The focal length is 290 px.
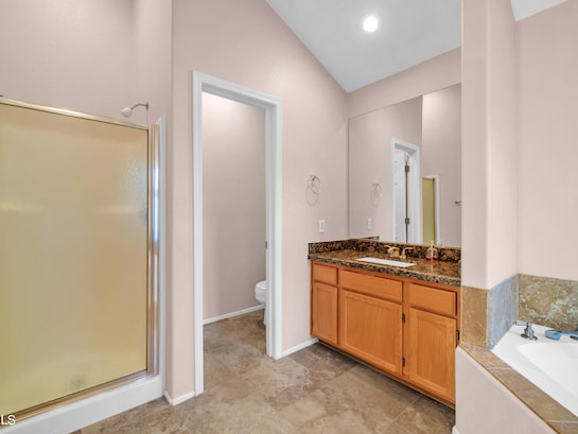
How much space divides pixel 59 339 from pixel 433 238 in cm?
275

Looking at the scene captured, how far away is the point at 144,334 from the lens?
1983 mm

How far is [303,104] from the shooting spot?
2.63m

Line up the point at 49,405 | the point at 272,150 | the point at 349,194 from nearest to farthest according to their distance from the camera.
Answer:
the point at 49,405 → the point at 272,150 → the point at 349,194

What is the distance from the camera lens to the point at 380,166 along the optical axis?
2849mm

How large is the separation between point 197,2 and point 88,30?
1.28 meters

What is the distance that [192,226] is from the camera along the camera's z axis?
1.96 m

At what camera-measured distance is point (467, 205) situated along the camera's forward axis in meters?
1.56

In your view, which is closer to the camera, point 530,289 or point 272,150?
point 530,289

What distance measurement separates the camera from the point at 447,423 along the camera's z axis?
1.76 m

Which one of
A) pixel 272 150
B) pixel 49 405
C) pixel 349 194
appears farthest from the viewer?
pixel 349 194

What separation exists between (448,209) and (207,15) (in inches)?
92.3

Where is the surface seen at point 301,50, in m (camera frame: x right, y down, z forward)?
(0.11, -1.54, 2.63)

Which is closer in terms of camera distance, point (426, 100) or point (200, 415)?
point (200, 415)

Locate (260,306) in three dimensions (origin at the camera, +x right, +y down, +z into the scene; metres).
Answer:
(-0.39, 1.18, 3.78)

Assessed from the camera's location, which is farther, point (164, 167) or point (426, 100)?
point (426, 100)

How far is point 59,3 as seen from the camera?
2328 mm

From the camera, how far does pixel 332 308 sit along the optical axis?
100 inches

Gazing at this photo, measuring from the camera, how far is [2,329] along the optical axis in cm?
149

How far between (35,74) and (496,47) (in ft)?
10.6

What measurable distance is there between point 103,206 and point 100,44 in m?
1.74

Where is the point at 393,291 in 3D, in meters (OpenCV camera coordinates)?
(0.75, 0.53, 2.08)

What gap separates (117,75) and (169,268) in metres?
1.99
